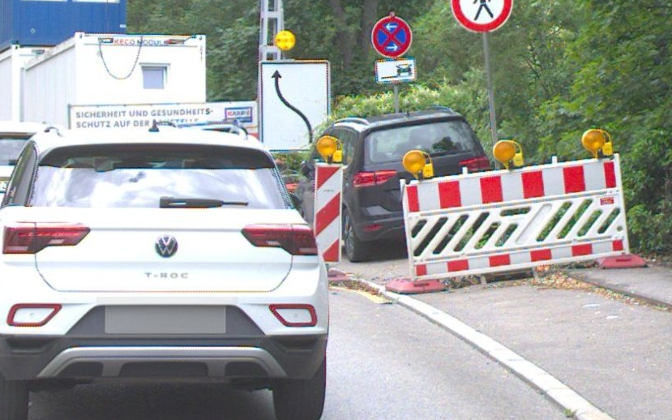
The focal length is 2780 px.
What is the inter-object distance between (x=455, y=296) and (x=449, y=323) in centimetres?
264

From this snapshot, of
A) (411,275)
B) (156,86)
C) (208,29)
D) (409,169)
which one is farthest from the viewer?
(208,29)

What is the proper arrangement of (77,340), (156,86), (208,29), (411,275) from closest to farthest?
1. (77,340)
2. (411,275)
3. (156,86)
4. (208,29)

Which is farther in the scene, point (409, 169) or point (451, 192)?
point (409, 169)

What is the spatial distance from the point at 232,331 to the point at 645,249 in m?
15.8

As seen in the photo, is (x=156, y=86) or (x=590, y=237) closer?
(x=590, y=237)

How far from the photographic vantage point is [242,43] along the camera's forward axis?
59210 millimetres

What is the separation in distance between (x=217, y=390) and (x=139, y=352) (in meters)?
0.47

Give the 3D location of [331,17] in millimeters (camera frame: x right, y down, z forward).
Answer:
(-104, -3896, 56586)

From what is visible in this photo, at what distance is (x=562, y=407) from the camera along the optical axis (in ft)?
52.4

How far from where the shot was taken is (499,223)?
32.0m

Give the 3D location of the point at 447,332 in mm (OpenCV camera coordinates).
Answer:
(890, 969, 22199)

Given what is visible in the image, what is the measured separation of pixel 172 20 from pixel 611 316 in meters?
37.5

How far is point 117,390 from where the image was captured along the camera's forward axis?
1346 centimetres

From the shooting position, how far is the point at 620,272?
26.1m

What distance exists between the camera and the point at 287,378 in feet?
44.3

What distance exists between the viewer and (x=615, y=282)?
24.7 metres

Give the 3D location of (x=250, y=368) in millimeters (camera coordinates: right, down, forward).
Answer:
(-409, 758, 13399)

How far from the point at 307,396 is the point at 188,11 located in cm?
4546

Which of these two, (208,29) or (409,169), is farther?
(208,29)

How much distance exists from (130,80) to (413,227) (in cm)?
2065

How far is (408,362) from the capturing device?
62.4 feet

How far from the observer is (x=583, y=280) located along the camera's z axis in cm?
2554
